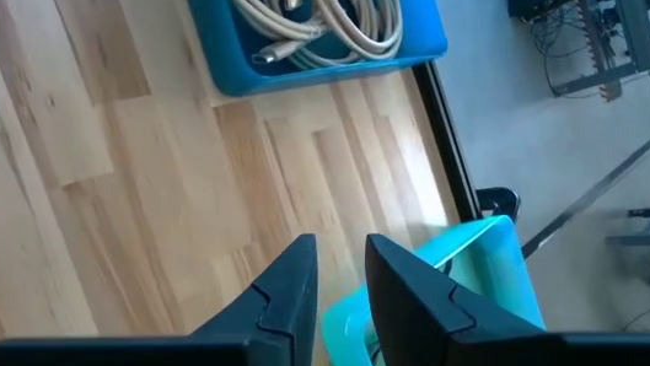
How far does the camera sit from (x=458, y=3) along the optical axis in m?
2.19

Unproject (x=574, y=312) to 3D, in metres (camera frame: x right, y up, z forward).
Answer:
(1.501, -0.782, 2.450)

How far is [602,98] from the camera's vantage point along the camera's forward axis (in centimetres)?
322.3

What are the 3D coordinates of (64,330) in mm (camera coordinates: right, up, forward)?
(-166, -94, 245)

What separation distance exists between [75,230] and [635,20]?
304.6cm

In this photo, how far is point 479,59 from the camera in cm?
223.1

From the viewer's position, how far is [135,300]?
273 millimetres

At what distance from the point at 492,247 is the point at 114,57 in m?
0.44

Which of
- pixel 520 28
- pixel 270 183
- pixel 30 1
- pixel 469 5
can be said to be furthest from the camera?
pixel 520 28

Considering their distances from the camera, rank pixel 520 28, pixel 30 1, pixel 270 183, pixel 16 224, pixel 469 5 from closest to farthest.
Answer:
pixel 16 224 → pixel 30 1 → pixel 270 183 → pixel 469 5 → pixel 520 28

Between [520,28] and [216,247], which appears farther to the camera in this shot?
[520,28]

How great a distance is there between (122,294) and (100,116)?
12.6 cm

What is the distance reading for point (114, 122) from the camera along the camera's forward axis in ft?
0.92

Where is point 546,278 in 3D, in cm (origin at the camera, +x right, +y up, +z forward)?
(125.4, -54.1, 230.6)

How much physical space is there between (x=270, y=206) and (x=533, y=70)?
273.7cm

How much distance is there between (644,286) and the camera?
318.4 centimetres

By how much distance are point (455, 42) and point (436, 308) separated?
2279mm

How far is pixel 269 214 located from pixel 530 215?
2.31 metres

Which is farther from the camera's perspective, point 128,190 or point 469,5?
point 469,5

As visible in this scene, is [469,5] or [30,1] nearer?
[30,1]

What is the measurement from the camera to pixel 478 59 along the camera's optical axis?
222.2cm

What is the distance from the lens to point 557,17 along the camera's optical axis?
275.3cm

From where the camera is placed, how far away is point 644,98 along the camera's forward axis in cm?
378.2
